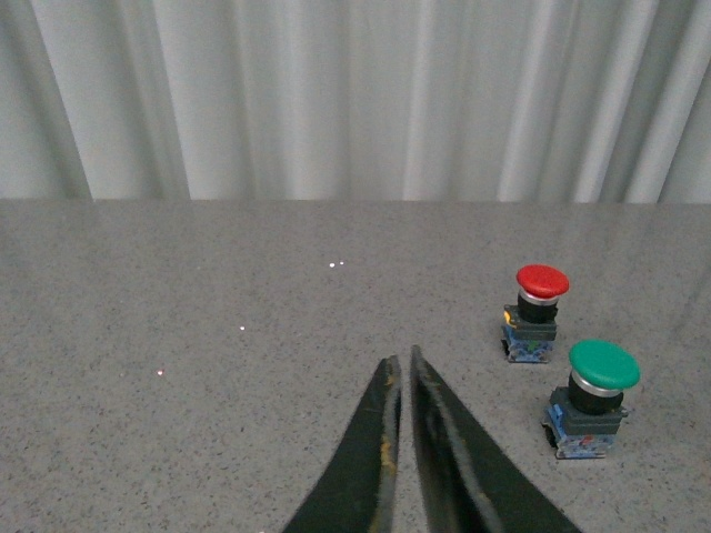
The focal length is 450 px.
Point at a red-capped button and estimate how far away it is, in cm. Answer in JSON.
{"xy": [544, 282], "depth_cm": 32.8}
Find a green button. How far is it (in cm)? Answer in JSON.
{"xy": [601, 361], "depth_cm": 25.6}
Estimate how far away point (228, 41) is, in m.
0.569
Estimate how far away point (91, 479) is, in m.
0.272
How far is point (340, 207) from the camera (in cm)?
64.4
